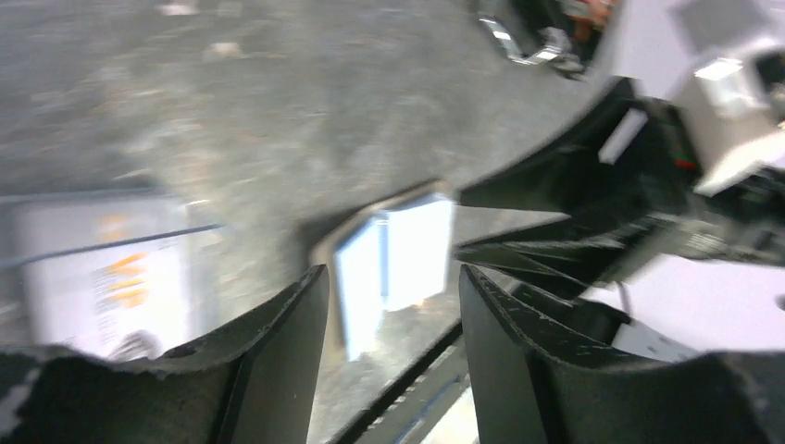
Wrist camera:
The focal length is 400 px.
Q1. You're trying to reach the white credit card near (107, 295). Move left or right? Answer in JSON.
A1. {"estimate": "left"}

Q2. how far is the white credit card near (107, 295) in front of gripper along the direction its pointing
Give it in m. Answer in JSON.
A2. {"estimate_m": 0.013}

